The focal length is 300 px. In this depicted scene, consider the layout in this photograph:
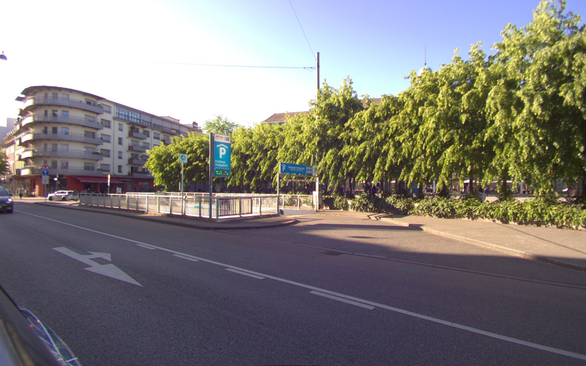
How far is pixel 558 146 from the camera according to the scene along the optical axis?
1082 cm

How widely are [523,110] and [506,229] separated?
13.2 feet

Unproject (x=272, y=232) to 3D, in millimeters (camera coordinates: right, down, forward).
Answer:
(-582, 1816, 11305)

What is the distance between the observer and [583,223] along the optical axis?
404 inches

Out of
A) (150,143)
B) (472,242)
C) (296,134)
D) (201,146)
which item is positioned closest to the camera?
(472,242)

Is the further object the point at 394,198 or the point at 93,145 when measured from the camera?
the point at 93,145

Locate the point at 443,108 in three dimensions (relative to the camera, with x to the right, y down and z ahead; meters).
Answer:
(6.95, -3.20, 13.61)

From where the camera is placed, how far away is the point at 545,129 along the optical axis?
1027 centimetres

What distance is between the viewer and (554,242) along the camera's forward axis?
836cm

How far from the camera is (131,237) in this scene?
9.90 metres

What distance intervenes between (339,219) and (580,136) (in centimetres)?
980

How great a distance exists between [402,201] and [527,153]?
651cm

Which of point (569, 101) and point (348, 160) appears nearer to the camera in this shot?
point (569, 101)

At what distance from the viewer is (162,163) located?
117 feet

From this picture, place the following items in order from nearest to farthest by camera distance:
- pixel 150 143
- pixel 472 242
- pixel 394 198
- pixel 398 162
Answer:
pixel 472 242 → pixel 398 162 → pixel 394 198 → pixel 150 143

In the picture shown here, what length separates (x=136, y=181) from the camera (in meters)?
66.5

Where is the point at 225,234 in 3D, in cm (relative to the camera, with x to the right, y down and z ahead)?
(-230, 186, 1102)

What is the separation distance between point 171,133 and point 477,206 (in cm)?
7620

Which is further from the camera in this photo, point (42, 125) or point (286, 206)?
point (42, 125)

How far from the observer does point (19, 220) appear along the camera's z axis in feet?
49.4

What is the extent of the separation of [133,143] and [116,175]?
8376 mm

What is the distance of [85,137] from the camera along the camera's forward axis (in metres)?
55.3

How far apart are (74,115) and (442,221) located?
60.8m
